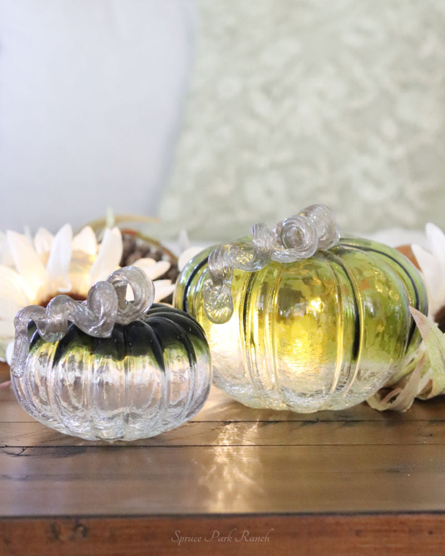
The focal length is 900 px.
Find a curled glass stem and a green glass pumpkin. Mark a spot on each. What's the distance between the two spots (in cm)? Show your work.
Curled glass stem: pixel (85, 312), depth ≈ 49.4 cm
Green glass pumpkin: pixel (311, 326), depth ≈ 52.6 cm
Gap across the image ≈ 12.8 cm
Depth gap = 52.6 - 49.4 = 3.2 cm
Straight-line distance = √(gap across the image² + depth gap²) = √(12.8² + 3.2²) = 13.2 cm
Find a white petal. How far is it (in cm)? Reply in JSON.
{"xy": [26, 263], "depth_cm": 64.2}
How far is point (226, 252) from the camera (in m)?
0.527
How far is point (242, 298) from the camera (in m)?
0.539
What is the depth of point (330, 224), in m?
0.566
